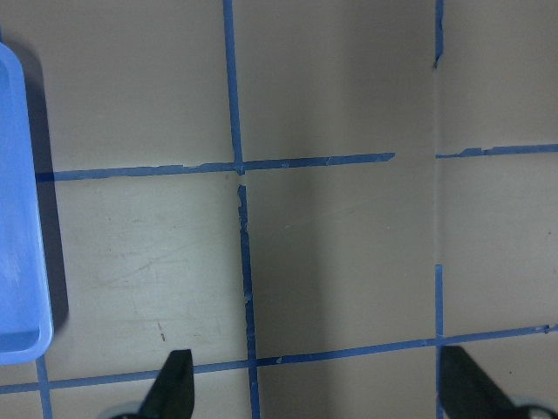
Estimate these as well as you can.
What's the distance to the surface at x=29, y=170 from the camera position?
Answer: 41 cm
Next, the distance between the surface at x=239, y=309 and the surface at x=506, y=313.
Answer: 35 cm
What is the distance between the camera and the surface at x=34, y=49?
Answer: 42 cm
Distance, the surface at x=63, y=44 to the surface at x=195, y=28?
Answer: 14 cm
